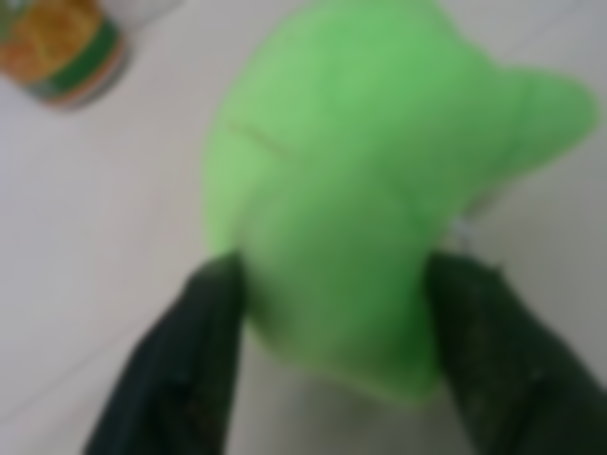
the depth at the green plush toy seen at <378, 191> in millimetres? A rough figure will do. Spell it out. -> Eighty-two millimetres
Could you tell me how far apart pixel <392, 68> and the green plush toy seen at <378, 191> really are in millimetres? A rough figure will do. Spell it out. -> Twenty-eight millimetres
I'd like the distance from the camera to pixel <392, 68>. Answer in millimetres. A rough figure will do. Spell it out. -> Eighty-three millimetres
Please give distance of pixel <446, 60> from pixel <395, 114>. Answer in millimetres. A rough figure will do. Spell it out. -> Sixteen millimetres
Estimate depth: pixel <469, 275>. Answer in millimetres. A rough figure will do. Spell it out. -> Seventy-five millimetres
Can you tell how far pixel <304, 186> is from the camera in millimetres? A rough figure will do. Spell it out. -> Eighty-four millimetres
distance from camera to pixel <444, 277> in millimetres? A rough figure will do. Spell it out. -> Seventy-seven millimetres
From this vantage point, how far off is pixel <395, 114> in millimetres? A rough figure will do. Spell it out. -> Eighty-five millimetres
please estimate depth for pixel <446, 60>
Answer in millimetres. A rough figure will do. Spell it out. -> Eighty-three millimetres
